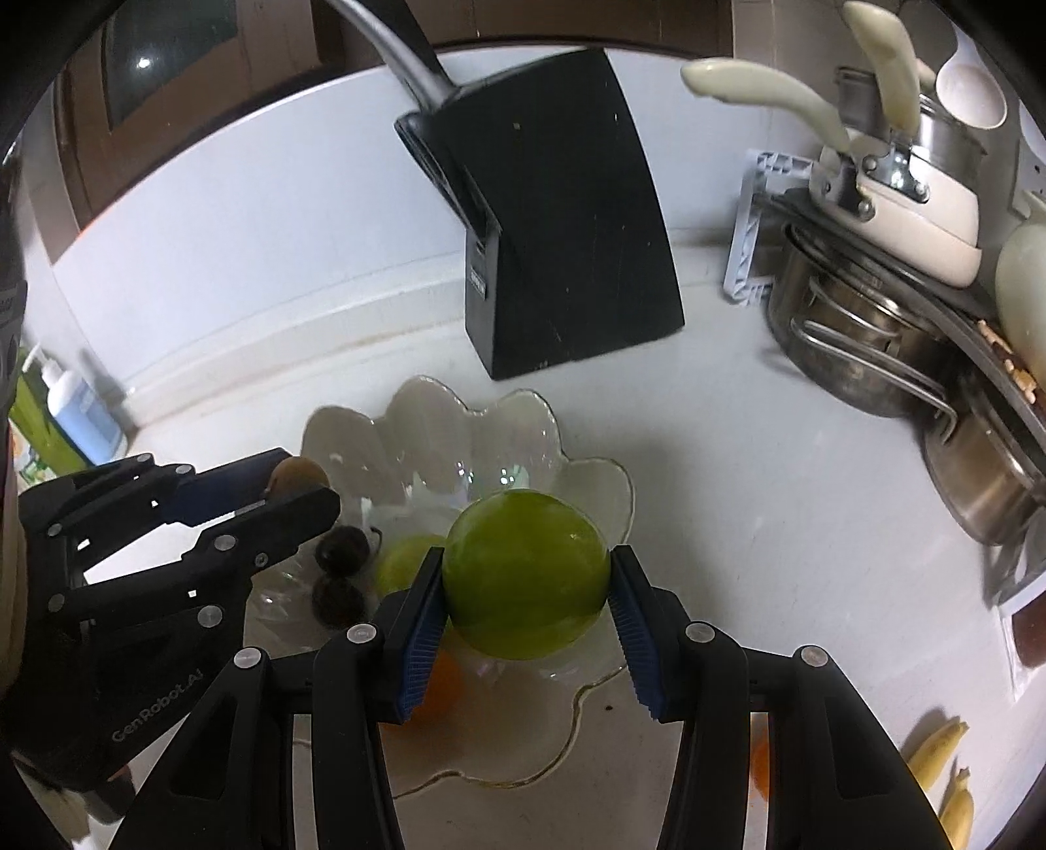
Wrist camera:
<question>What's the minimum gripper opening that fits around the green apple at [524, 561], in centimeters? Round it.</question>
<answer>~4 cm.</answer>
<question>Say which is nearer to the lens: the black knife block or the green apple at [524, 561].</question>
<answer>The green apple.</answer>
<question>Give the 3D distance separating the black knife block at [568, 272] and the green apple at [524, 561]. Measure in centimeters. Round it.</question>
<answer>~21 cm.</answer>
